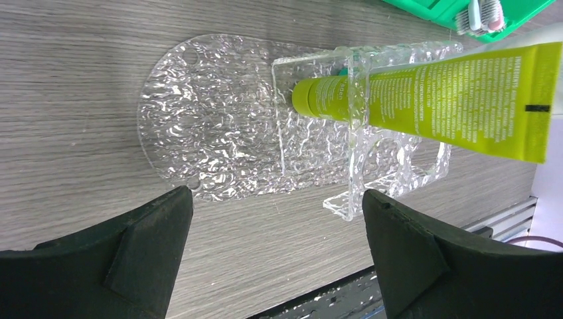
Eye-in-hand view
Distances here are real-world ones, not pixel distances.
A straight line from pixel (188, 178) to pixel (218, 206) would be 3.3 cm long.
A straight line from pixel (141, 48) to pixel (322, 100) would be 11.5 cm long.
A straight line from pixel (191, 64) to pixel (24, 111) would be 9.1 cm long.
The camera sees pixel (188, 178) at a depth of 19.9 cm.
Pixel (469, 119) sits 12.4 cm from the camera.
Of the pair pixel (141, 48) and pixel (218, 206), the one farther out is pixel (218, 206).
